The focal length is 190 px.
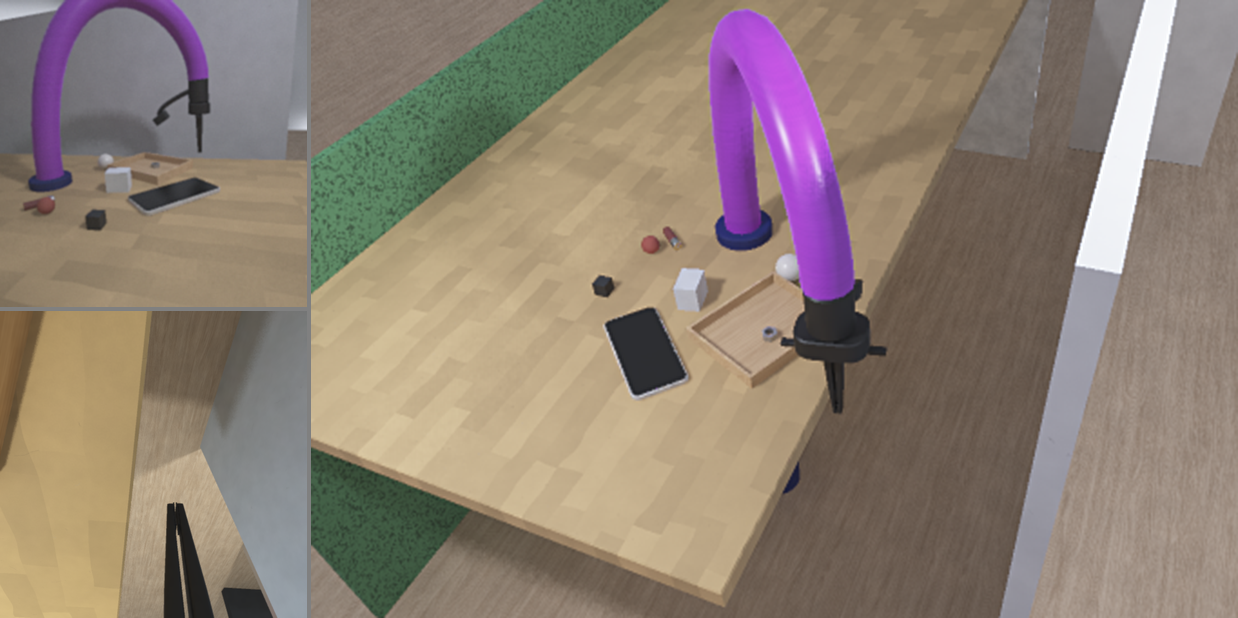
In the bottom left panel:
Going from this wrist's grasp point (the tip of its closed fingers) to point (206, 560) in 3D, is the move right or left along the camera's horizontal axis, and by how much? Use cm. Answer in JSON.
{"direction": "right", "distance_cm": 35.5}

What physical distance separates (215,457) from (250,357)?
30.6 centimetres

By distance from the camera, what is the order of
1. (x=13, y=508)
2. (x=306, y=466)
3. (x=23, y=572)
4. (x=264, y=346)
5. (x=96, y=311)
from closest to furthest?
(x=96, y=311), (x=13, y=508), (x=23, y=572), (x=306, y=466), (x=264, y=346)

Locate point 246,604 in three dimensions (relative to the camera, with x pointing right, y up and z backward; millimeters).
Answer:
(704, -1061, -1464)

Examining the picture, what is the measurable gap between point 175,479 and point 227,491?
1.323ft

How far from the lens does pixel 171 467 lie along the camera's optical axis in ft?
2.978

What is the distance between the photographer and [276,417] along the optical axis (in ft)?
1.276

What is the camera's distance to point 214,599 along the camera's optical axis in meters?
1.666

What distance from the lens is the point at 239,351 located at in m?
0.577

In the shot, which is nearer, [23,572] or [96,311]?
[96,311]

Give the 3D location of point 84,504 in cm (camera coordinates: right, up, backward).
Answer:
(-4.9, -2.9, -13.9)

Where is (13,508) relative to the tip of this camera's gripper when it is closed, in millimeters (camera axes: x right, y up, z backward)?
(-116, -3, -9)

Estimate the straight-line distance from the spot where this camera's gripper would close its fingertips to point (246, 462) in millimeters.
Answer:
408

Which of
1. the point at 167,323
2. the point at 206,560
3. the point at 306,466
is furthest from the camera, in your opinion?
the point at 206,560

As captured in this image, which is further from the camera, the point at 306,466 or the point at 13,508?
the point at 306,466

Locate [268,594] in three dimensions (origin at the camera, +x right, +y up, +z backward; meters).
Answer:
(0.212, -0.240, -0.356)

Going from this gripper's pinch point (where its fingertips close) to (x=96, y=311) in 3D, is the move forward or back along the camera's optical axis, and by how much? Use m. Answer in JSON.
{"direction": "back", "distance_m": 0.051}

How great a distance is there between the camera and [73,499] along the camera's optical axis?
136 millimetres

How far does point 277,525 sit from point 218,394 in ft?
1.670

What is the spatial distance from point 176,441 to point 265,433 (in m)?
0.442

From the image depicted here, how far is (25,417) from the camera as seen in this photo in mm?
103

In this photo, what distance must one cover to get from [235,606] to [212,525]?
0.813 meters

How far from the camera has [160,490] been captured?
98.2cm

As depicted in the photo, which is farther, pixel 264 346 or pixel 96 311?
pixel 264 346

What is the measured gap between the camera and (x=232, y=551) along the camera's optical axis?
128.4cm

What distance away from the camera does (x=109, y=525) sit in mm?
151

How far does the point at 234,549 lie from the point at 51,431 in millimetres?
1423
